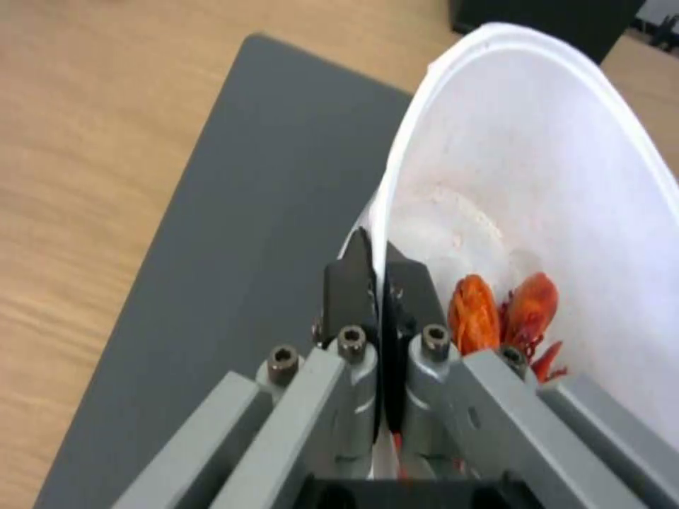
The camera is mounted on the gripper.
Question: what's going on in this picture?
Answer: a gripper is holding the rim of a white container with some reddish-orange pieces that look like crayfish inside, over a dark gray mat on a table.

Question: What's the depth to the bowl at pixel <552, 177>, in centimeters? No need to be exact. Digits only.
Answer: 21

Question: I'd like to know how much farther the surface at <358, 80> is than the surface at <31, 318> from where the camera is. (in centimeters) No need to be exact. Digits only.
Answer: 15

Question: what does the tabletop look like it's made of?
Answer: it looks like light-colored wood or a wood-look laminate.

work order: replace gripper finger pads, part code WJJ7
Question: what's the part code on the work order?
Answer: WJJ7

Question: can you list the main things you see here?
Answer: white container, reddish-orange crayfish-like pieces, dark gray mat, gripper, table

